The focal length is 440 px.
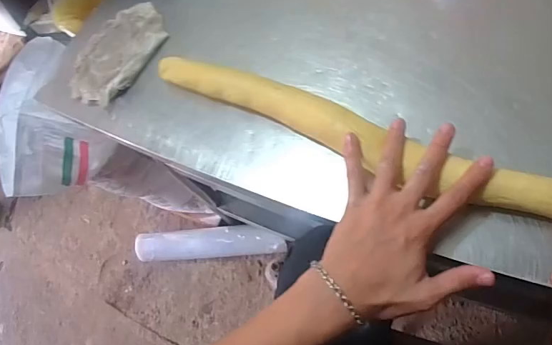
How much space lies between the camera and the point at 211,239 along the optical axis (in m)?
1.280

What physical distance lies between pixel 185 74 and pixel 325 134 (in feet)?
0.706

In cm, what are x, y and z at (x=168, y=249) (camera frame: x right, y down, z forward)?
(-33.7, 22.7, 130.9)

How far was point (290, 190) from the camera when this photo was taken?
0.467m

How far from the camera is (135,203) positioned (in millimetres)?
1512

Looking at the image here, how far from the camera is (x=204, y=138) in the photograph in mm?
538

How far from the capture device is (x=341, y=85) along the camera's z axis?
0.504m

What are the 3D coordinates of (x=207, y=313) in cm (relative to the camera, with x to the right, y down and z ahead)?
(-22.0, 40.5, 124.8)

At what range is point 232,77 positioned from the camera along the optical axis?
0.508 metres

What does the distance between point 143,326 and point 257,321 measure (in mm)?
1071

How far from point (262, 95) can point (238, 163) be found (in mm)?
80

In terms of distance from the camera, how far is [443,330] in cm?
101.6

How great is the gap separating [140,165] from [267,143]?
1.781ft

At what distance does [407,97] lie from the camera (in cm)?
46.6

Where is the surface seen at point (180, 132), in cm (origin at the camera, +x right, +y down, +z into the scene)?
(-12.5, -4.9, 55.6)

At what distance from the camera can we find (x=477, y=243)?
1.246ft
